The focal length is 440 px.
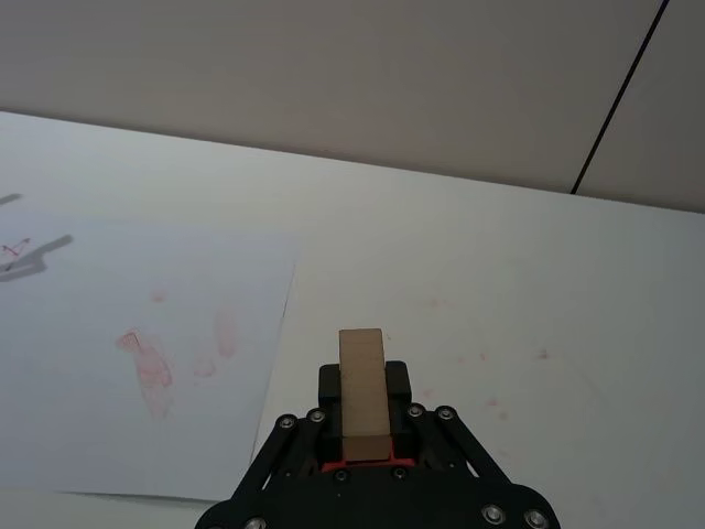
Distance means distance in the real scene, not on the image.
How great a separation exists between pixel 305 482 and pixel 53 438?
8.05 inches

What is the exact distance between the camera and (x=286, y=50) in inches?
15.18

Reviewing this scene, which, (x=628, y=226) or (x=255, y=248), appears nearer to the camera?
(x=255, y=248)

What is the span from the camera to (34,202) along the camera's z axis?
0.366 metres

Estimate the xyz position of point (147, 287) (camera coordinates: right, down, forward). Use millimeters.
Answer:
(-149, 16, 315)

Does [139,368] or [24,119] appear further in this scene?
[24,119]

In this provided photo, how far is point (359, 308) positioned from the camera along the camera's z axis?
31.5 centimetres

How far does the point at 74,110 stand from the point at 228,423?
0.408 meters

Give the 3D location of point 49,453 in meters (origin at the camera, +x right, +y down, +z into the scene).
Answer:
(-0.165, 0.103, 0.234)

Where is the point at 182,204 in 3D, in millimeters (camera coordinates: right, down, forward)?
(-149, -53, 379)

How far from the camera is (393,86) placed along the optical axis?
0.391 meters

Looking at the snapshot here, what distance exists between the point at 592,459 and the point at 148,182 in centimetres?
40.5

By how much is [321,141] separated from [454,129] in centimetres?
13.3

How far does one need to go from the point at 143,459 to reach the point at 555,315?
0.286 metres

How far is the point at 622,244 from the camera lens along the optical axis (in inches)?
14.85

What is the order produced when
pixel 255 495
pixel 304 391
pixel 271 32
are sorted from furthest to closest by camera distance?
pixel 271 32, pixel 304 391, pixel 255 495

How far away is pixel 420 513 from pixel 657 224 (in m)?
0.411

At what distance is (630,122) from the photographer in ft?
1.228

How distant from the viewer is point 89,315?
0.295 m

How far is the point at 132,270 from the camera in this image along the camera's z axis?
1.063 ft

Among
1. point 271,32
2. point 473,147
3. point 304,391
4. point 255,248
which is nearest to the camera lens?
point 304,391

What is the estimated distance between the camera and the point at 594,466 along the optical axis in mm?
247

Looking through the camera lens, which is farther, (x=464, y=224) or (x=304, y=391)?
(x=464, y=224)
